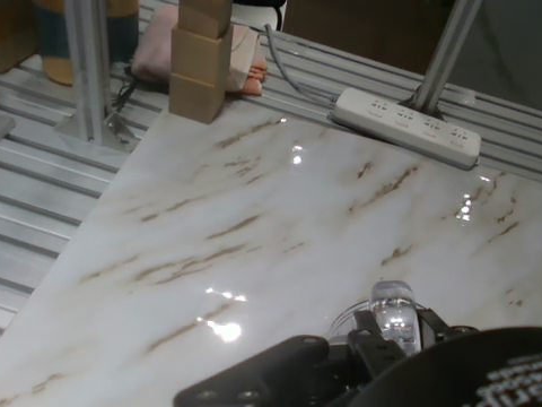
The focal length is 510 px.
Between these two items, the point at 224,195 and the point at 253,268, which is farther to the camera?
the point at 224,195

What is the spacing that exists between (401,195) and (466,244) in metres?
0.105

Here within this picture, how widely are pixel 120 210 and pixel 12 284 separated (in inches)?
4.99

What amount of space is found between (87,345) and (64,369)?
0.026 m

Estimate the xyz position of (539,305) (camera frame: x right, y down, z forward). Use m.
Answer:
(0.303, 0.115, 0.557)

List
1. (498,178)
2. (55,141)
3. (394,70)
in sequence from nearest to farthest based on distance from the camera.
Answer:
(55,141) < (498,178) < (394,70)

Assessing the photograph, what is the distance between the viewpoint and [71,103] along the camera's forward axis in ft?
2.271

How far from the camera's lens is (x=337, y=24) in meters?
2.281

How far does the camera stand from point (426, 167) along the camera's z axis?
0.713 m

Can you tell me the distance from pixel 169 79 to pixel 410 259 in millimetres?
382

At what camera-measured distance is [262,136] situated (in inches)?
27.72

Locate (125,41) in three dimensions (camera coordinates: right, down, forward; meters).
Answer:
(-0.213, -0.239, 0.777)

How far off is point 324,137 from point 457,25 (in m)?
0.239

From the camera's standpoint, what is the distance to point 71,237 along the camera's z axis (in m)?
0.530

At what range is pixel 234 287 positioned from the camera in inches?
20.17

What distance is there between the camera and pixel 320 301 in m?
0.516

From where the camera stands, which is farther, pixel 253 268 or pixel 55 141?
pixel 55 141

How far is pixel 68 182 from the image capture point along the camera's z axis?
0.588 metres

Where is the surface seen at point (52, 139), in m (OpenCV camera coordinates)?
(-0.260, -0.076, 0.637)

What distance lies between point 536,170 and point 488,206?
15.6 centimetres

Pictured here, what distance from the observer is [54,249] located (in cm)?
52.0

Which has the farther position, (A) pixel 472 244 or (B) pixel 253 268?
(A) pixel 472 244

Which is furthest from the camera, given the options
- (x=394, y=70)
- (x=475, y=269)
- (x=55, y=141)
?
(x=394, y=70)
